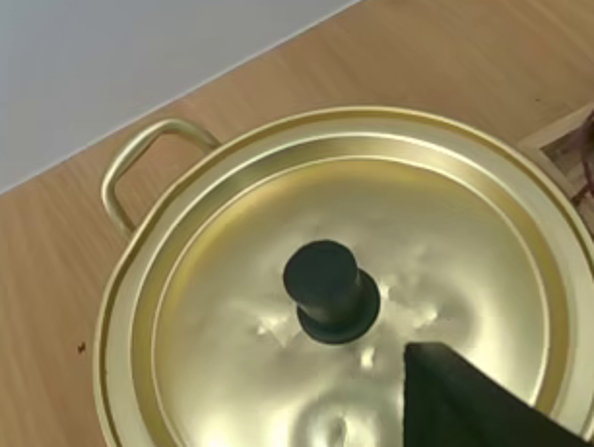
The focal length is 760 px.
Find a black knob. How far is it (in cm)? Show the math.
Location: (329, 286)
Opposite edges: (307, 243), (355, 339)
Apparent size = √((355 - 307)² + (339 - 243)²) = 107 px
True size ≈ 3.4 cm
Distance from the camera = focal length × true size / apparent size = 760 × 3.4 / 107 = 24.1 cm
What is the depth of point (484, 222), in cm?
26.1
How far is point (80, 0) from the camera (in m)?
0.362
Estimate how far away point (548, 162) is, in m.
0.317
